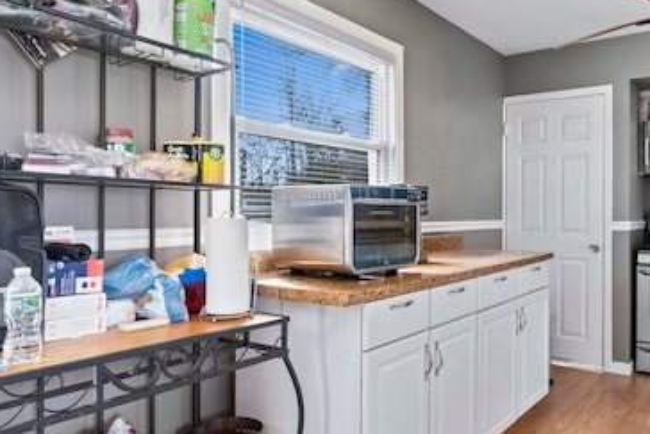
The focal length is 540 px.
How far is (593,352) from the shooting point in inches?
151

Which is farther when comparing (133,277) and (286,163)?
(286,163)

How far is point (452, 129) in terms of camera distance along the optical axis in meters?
3.70

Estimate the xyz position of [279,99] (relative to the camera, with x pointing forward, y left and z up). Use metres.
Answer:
(2.57, 0.19, 0.55)

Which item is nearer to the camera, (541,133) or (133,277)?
(133,277)

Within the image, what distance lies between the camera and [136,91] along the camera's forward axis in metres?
2.01

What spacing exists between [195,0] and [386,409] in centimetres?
155

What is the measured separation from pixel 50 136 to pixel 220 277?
60 centimetres

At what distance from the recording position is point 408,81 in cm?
328

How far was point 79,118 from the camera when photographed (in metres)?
1.88

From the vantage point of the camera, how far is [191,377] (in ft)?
4.99

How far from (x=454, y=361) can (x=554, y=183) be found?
2400mm

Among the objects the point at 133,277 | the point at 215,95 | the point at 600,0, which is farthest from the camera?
the point at 600,0

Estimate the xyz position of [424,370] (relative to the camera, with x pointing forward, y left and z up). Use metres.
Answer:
(2.05, -0.39, -0.60)

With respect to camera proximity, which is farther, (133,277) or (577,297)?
(577,297)

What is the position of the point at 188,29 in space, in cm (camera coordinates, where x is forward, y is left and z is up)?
(192, 44, 63)

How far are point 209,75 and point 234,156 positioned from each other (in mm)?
325

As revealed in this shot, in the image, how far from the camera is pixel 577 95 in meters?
3.91

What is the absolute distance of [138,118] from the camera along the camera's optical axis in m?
2.02

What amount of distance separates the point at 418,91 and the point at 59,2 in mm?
2222

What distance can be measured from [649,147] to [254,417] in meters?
3.49

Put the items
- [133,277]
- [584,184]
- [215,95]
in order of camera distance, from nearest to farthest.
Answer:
1. [133,277]
2. [215,95]
3. [584,184]

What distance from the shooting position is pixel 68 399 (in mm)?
1870
